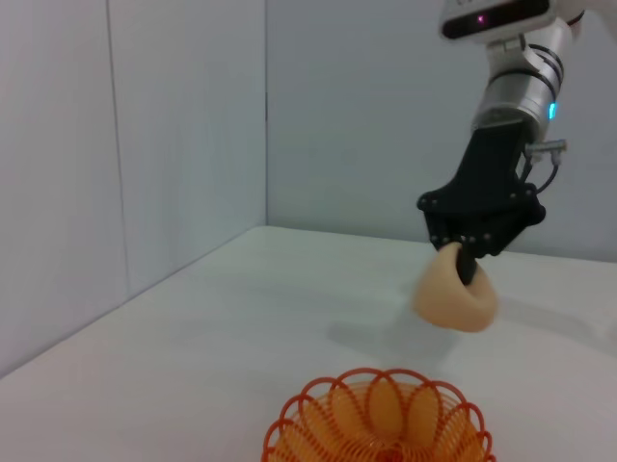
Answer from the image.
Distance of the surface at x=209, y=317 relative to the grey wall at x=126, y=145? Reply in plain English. Around 21.2 cm.
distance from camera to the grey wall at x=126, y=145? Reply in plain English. Roughly 65.3 cm.
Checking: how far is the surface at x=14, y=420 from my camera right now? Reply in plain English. 47.7 cm, roughly.
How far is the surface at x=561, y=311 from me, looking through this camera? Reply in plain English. It's about 69.8 cm away.
